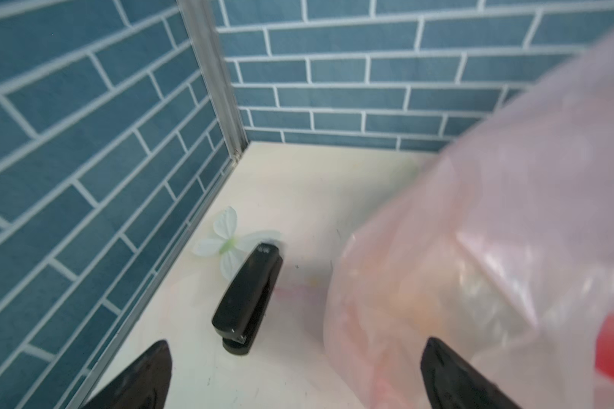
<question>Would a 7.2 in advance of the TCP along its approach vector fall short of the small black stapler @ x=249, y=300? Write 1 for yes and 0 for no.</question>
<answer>0</answer>
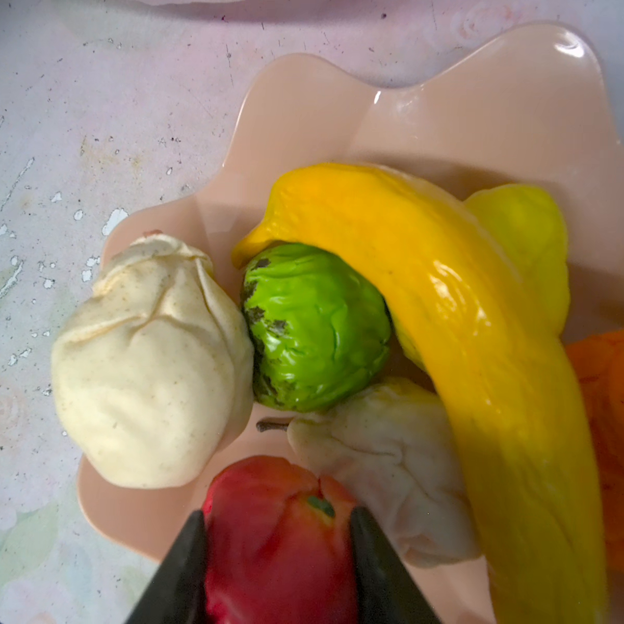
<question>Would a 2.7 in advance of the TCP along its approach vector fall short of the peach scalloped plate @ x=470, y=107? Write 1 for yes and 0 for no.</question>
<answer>1</answer>
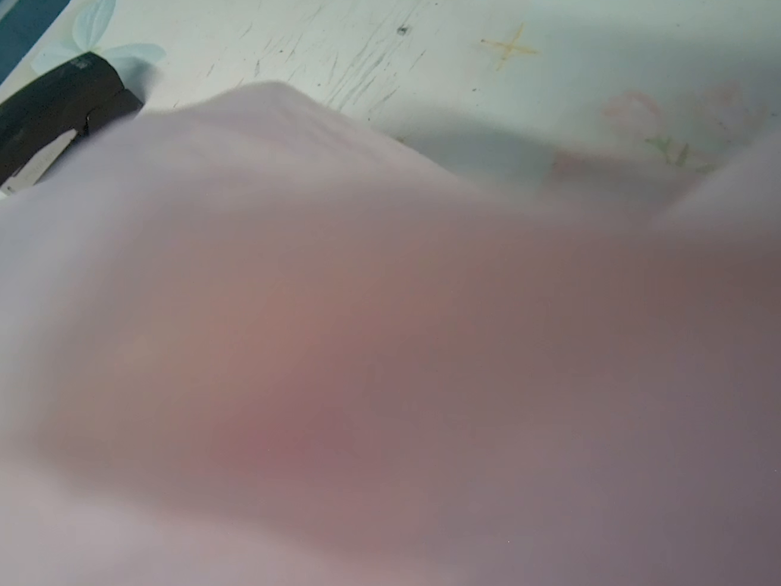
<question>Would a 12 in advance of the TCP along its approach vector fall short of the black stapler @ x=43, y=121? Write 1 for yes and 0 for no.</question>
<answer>0</answer>
